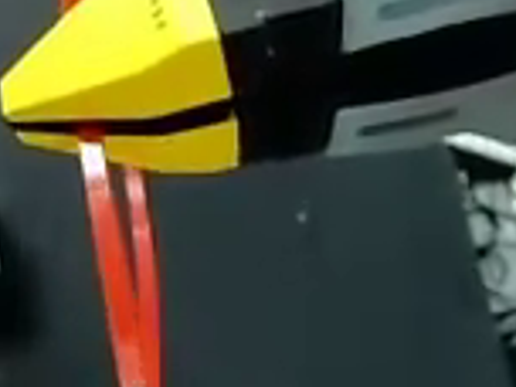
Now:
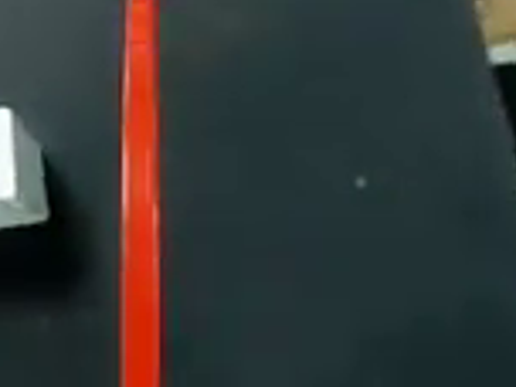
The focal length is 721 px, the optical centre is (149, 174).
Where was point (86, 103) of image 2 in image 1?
[31, 155]
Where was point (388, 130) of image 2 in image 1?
[328, 165]
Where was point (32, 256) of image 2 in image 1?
out of view
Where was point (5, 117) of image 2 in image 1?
out of view
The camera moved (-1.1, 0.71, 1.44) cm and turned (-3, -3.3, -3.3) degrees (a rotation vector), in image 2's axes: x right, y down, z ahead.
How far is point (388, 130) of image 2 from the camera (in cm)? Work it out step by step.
Same point in image 1: (328, 165)
Lens distortion: too large to triangulate
Estimated depth ≈ 57.3 cm
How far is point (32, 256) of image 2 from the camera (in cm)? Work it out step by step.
Same point in image 1: out of view, so can't triangulate
Estimated depth ≈ 56.7 cm
